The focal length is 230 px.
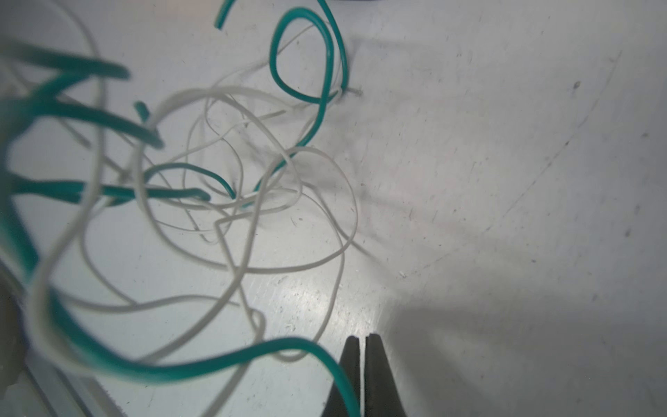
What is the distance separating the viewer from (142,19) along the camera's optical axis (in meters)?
0.234

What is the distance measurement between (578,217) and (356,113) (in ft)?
0.356

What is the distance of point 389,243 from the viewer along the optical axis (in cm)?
11.5

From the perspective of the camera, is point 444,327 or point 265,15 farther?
point 265,15

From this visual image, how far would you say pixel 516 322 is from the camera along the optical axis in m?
0.089

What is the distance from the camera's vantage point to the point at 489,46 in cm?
10.9

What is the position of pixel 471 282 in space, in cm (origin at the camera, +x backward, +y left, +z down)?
(-9.8, -4.9, 2.6)

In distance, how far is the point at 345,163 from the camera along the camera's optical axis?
13.1 cm

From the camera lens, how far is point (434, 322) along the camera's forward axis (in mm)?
101

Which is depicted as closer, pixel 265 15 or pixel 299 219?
pixel 299 219

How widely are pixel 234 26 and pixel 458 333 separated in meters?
0.241

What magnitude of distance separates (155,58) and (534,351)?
1.111ft

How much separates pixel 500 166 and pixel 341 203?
0.251ft

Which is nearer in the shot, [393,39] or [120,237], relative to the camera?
[393,39]

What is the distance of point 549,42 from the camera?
9.9 cm

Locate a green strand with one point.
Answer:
(253, 355)

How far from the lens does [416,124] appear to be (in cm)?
11.8

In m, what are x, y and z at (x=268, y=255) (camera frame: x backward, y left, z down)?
(-0.143, 0.052, 0.023)
